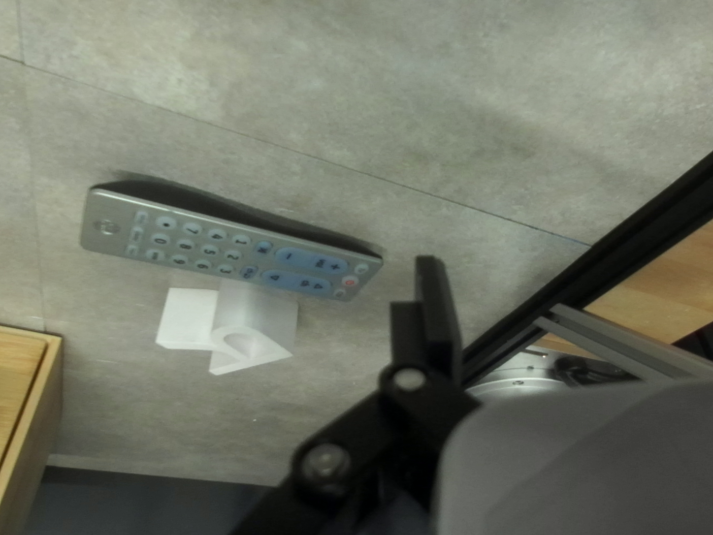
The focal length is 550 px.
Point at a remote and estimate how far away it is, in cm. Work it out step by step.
Position in the image: (158, 223)
Edge pixels: (85, 208), (379, 267)
Size in pixels = √((379 - 85)² + (267 - 208)²) = 300 px
True size ≈ 14.9 cm
Distance = focal length × true size / size in pixels = 550 × 14.9 / 300 = 27.3 cm
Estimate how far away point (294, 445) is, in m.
0.630
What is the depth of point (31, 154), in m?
0.262
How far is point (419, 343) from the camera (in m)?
0.125
